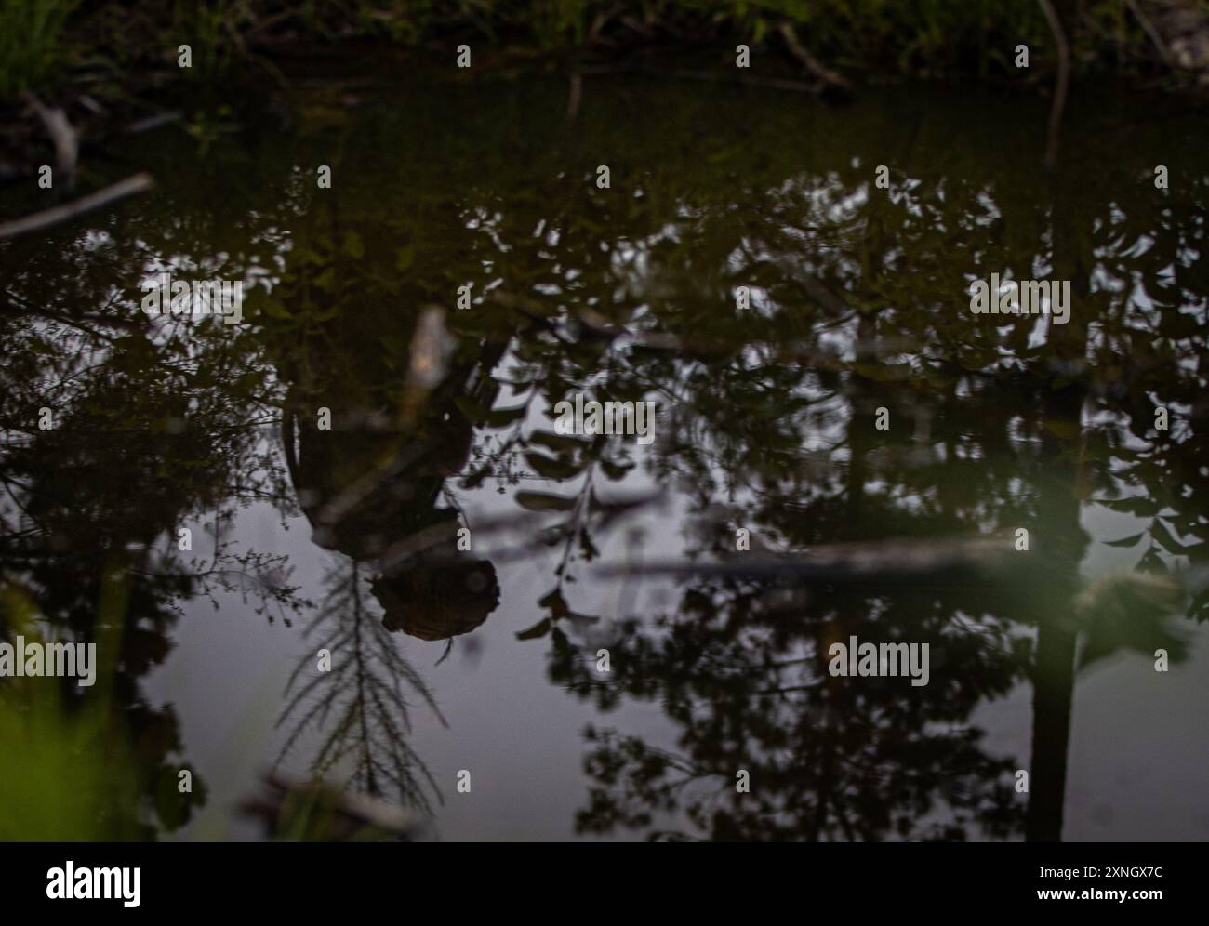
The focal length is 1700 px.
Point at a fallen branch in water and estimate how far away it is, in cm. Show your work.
Position in the image: (850, 563)
Edge pixels: (596, 571), (1020, 563)
Apparent size = √((1020 − 596)² + (571 − 563)²) = 424 px
Physical size ≈ 76.8 cm
Distance from the camera = focal length × physical size ÷ apparent size = 1700 × 76.8 ÷ 424 = 307.9 cm
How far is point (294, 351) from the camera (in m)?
3.65
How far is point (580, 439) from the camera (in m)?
3.39
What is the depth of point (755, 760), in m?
2.76
